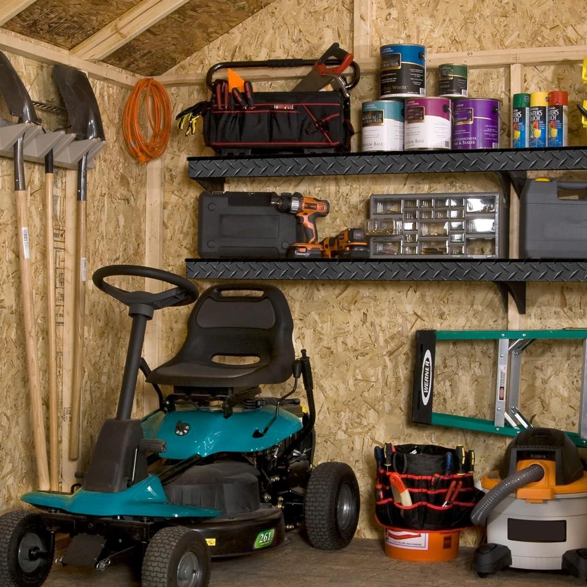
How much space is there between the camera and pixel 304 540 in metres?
4.31

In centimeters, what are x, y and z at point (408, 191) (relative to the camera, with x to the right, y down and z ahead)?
(53, -47, 449)

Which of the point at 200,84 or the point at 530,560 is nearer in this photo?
the point at 530,560

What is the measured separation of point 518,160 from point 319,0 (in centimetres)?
129

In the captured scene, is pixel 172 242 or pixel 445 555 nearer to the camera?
pixel 445 555

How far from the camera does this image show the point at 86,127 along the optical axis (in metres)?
4.15

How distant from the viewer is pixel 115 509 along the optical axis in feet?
10.4

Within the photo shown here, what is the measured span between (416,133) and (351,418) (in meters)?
1.35

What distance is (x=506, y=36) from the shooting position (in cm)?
433

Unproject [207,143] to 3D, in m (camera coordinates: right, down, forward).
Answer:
(-0.38, -0.66, 4.33)

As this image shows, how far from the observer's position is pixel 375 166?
13.8 feet

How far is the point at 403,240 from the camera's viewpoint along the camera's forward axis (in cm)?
427

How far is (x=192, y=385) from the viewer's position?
3.66m

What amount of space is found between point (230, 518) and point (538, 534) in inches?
46.6

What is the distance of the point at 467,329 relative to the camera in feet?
14.4

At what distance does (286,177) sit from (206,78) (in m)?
0.59

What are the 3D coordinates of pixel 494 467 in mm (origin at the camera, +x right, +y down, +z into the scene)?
(893, 772, 4347)

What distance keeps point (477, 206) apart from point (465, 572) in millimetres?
1517

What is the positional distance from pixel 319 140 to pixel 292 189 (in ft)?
1.54

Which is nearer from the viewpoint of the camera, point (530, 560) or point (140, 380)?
point (530, 560)

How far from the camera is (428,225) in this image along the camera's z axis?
430 cm
